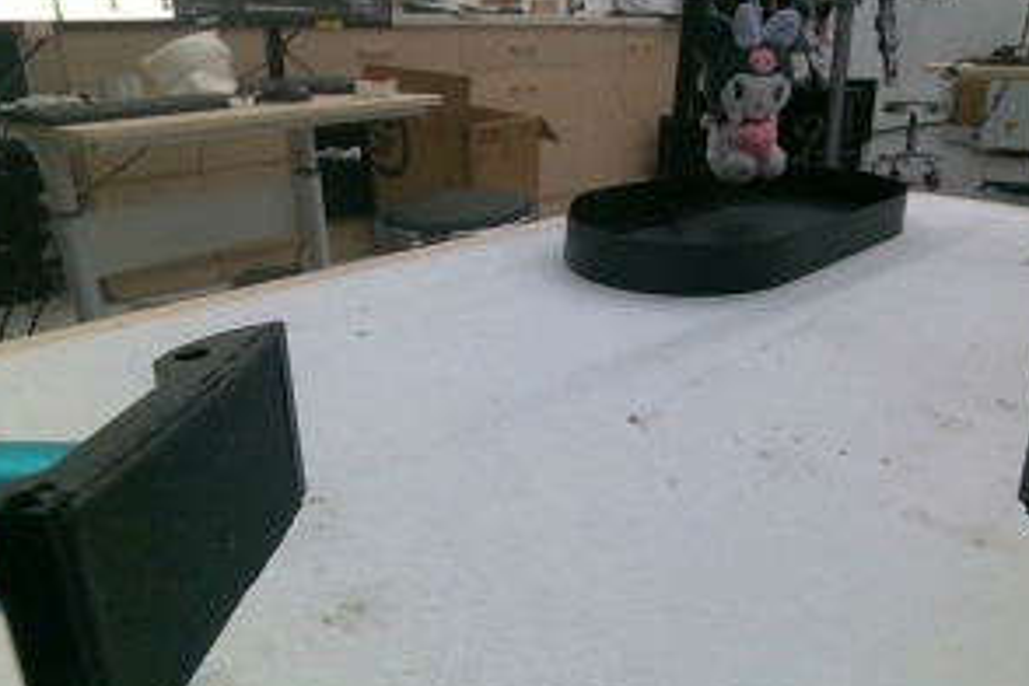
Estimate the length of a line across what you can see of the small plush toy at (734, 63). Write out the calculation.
Real span ≈ 6.3 cm
Edges: (700, 60), (790, 69)
Span in the image = sqrt((790 - 700)^2 + (69 - 60)^2) = 90 px
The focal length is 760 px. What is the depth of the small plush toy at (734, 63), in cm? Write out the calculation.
Depth = focal length * real span / span in the image = 760 * 6.3 / 90 = 53.2 cm
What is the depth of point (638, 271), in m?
0.421
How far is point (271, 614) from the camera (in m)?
0.190
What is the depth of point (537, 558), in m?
0.210
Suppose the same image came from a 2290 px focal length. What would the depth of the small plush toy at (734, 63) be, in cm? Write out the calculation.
Depth = focal length * real span / span in the image = 2290 * 6.3 / 90 = 160.3 cm
